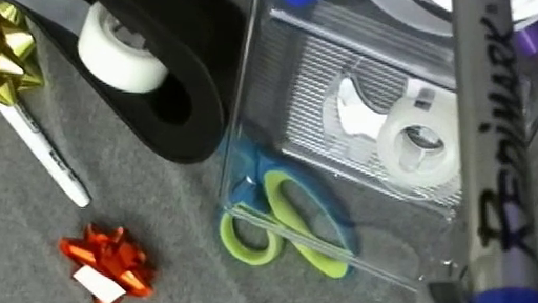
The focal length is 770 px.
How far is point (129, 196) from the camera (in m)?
0.499
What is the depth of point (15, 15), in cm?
43.1
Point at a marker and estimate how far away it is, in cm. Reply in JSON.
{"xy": [23, 124], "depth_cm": 48.1}
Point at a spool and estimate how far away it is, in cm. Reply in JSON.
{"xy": [121, 63], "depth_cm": 35.8}
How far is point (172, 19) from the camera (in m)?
0.352
